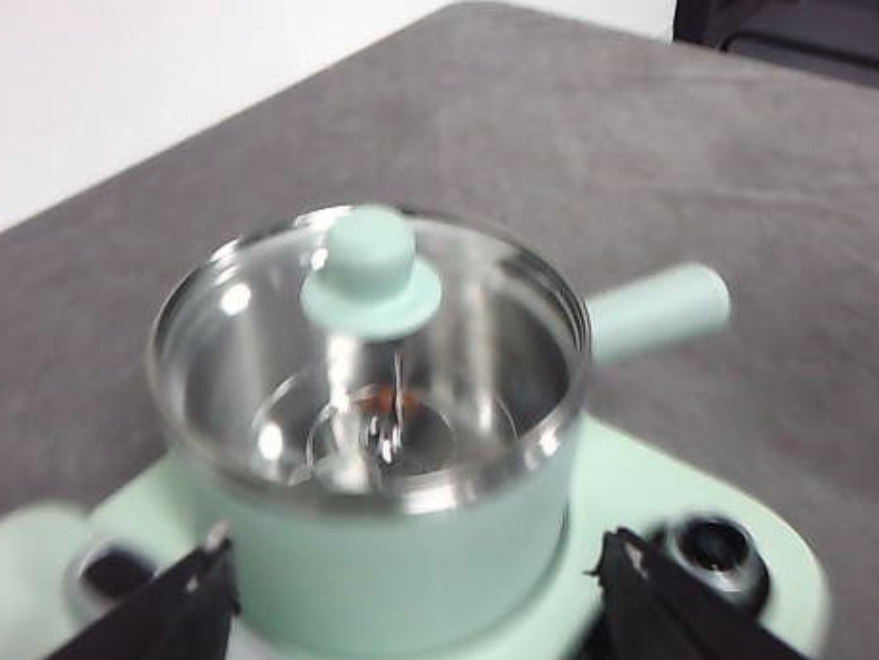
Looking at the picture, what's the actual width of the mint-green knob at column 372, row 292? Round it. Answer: 4 cm.
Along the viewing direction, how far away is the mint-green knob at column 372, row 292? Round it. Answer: 29 cm.
